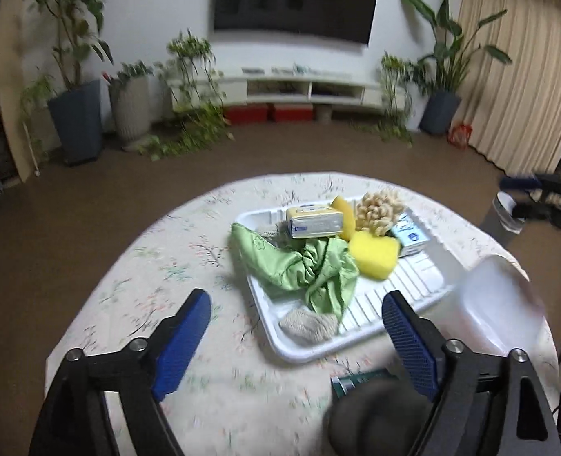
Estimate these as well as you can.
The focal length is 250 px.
By my estimate, the translucent plastic tub seen at x=497, y=304 is 13.3 cm from the camera.
By my estimate, the dark green packet seen at x=358, y=379 is 20.4 cm from the camera.
By my estimate, the yellow square sponge seen at x=374, y=254 is 29.6 cm from the camera.
By my estimate, the cream coral-like sponge seen at x=379, y=210 is 31.9 cm from the camera.
By my estimate, the green cloth seen at x=305, y=270 is 24.9 cm from the camera.
